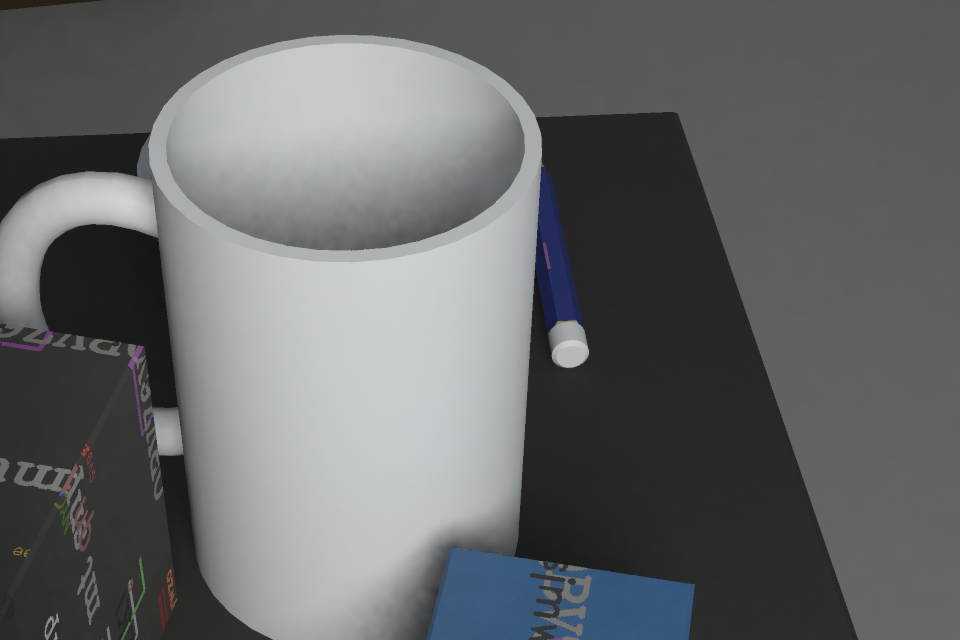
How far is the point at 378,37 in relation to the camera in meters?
0.338

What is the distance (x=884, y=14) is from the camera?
2.188 m

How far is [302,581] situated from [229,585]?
0.021 meters

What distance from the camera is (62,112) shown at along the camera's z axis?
1978mm

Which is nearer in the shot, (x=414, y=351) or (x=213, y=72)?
(x=414, y=351)

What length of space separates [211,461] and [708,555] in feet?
0.362

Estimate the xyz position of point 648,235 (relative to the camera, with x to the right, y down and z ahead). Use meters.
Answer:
(0.044, -0.022, 0.457)

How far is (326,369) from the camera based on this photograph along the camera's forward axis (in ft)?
0.988

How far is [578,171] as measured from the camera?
0.477m

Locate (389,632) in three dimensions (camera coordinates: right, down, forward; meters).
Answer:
(-0.018, 0.062, 0.349)

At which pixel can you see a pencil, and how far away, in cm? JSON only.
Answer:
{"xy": [557, 282], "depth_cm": 42.9}

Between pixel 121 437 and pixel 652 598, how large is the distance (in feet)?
0.323

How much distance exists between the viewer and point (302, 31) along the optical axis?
6.958 ft

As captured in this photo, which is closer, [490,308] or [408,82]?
[490,308]

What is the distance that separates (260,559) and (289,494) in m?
0.023

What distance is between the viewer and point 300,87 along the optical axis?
1.115 ft

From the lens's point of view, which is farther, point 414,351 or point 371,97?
point 371,97

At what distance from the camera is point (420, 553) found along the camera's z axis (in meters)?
0.336
